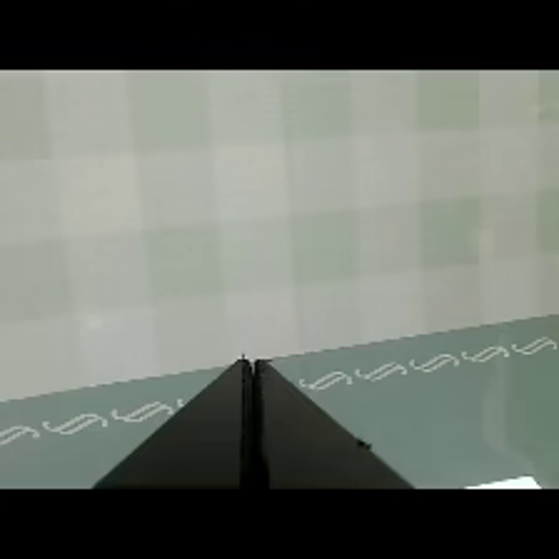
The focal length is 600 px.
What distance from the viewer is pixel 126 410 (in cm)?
31.8

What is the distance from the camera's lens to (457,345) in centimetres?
36.3

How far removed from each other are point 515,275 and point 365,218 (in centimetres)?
10.6

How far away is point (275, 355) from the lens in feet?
1.098

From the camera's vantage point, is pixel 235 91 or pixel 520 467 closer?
pixel 235 91

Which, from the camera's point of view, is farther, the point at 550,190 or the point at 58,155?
the point at 550,190

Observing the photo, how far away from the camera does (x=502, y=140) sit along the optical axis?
34.9 centimetres

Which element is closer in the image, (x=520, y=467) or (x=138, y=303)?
(x=138, y=303)

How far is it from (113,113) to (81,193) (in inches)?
1.67

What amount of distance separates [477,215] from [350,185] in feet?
0.271

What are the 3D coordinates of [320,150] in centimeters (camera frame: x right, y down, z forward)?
(3.2, -7.4, 32.3)

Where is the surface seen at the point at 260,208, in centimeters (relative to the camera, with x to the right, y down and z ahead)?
(0.0, -4.3, 31.9)

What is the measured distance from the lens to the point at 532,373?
1.246 feet

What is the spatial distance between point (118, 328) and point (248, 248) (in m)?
0.080

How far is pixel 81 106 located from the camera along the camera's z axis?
0.290 m

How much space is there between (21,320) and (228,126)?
14.3cm

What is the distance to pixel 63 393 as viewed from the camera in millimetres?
309

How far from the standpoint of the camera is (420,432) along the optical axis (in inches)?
14.41

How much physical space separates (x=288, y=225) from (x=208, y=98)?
0.255ft

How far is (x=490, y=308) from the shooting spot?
0.365 m

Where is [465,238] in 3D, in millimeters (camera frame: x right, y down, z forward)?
(120, -30, 352)
